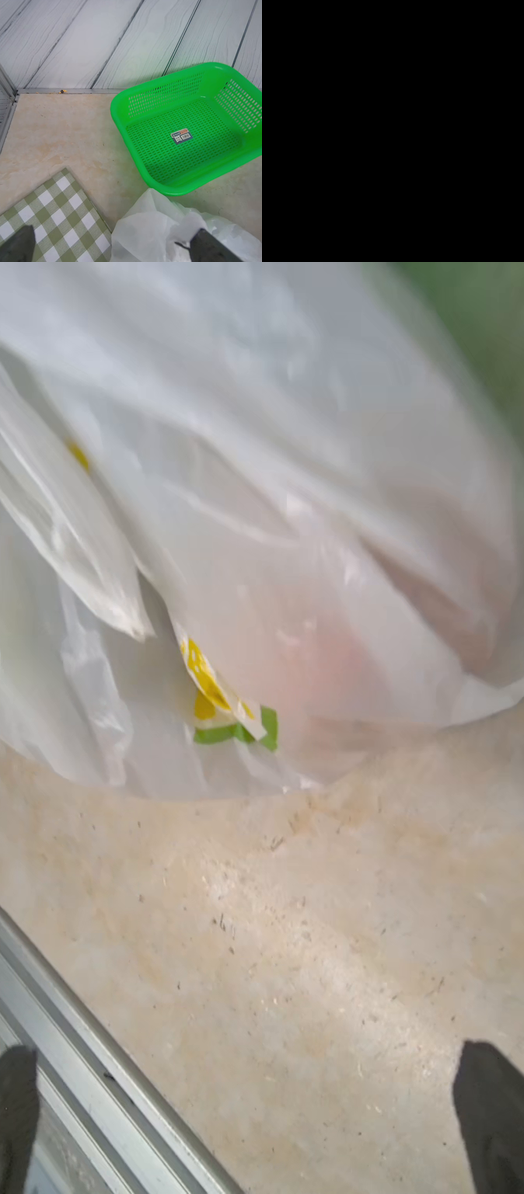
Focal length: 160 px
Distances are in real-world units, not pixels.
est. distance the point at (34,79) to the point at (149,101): 34.4 cm.
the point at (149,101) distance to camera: 45.9 cm.
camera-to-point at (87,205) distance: 34.1 cm.
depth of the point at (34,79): 45.4 cm.
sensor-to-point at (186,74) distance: 46.3 cm.
